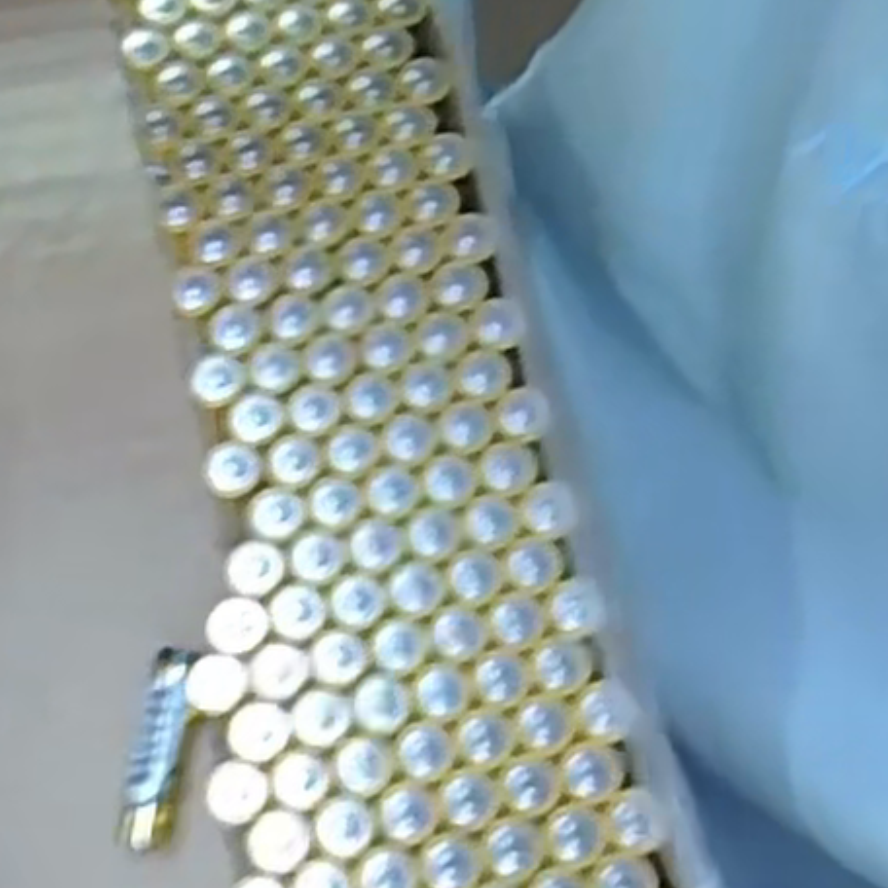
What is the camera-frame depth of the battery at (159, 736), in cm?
36.5
